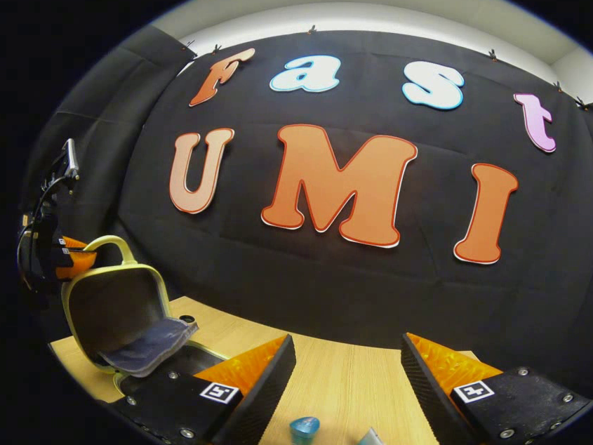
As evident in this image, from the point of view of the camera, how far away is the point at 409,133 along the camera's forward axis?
479 mm

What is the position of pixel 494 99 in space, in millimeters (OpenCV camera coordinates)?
(550, -454, 379)

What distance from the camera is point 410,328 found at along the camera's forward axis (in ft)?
1.68

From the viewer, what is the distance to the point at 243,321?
0.67 meters

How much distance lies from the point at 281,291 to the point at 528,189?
0.79 metres

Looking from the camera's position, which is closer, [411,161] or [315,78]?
[411,161]

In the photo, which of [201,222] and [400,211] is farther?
[201,222]

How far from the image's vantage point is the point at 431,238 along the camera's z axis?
47.1 centimetres

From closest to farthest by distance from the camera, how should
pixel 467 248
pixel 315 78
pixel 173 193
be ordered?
pixel 467 248 < pixel 315 78 < pixel 173 193

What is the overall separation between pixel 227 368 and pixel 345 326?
22.22 inches

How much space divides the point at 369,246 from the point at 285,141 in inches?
14.86

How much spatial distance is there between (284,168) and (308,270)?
0.31 meters

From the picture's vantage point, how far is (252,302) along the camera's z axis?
656 mm

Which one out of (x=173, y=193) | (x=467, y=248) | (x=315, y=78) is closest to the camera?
(x=467, y=248)

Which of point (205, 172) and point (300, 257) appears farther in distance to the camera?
point (205, 172)

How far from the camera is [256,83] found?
640 millimetres

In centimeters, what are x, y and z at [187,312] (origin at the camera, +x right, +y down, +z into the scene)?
(-39.6, 33.1, 65.8)

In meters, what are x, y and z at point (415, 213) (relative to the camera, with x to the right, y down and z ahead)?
(0.278, -0.029, 0.480)

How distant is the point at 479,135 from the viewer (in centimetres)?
41.5

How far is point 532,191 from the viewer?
1.193 ft

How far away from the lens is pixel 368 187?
506mm

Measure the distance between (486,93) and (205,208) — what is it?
0.96m

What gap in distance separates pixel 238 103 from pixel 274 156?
0.982ft
